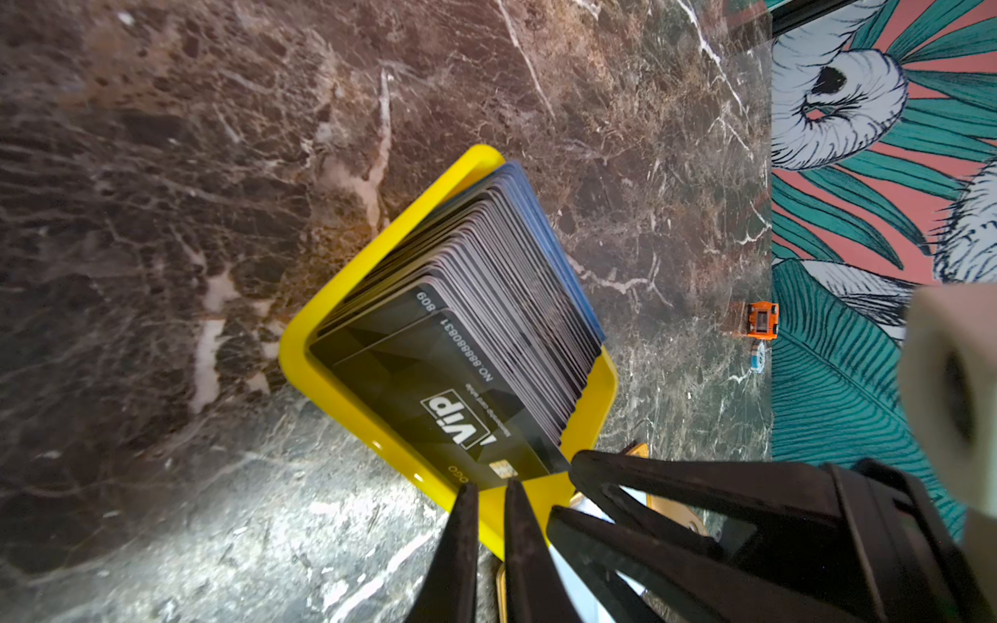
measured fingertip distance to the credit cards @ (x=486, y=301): 5 cm.
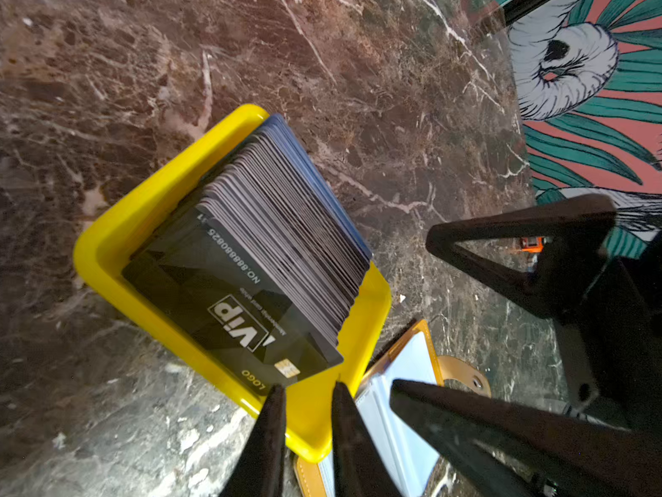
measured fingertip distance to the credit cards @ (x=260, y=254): 5 cm.
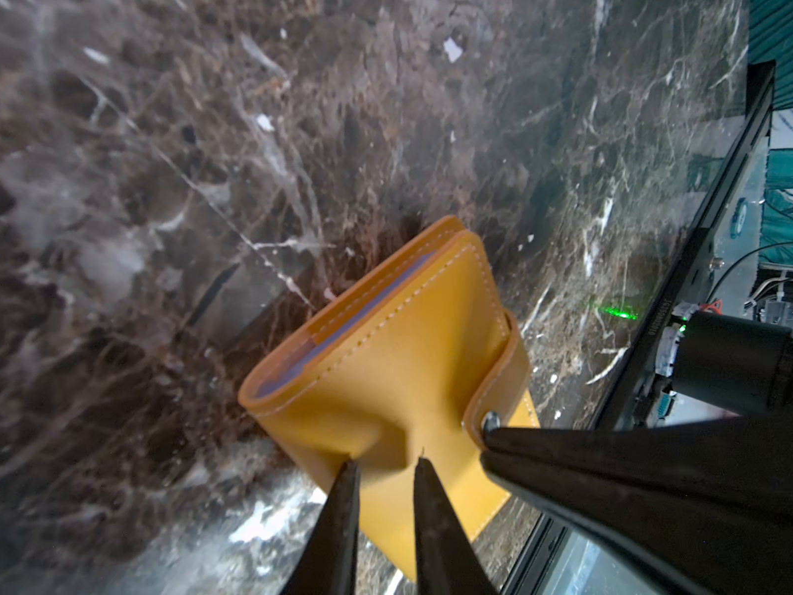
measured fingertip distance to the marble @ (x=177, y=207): 8 cm.
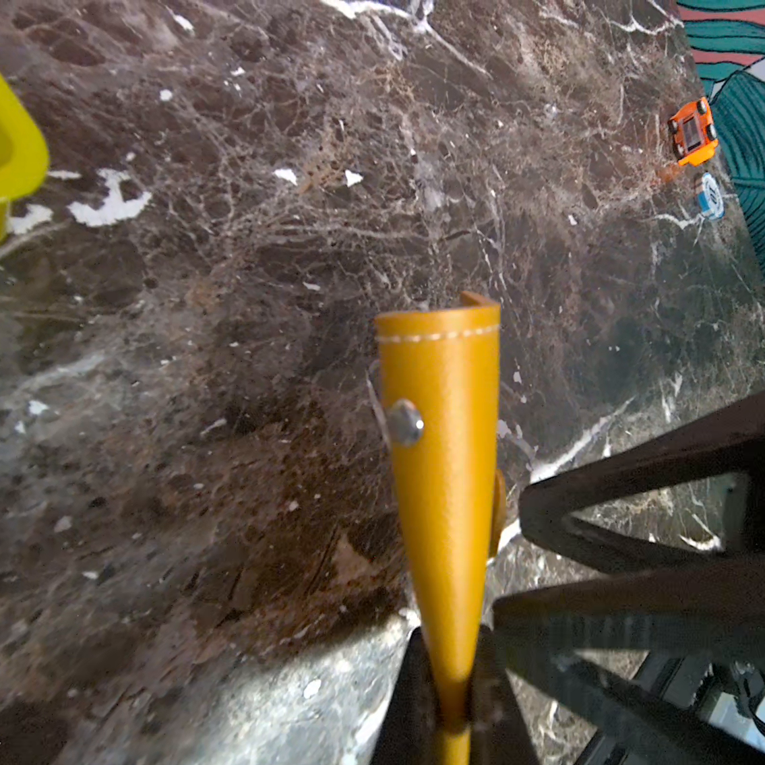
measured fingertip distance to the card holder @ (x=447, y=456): 5 cm.
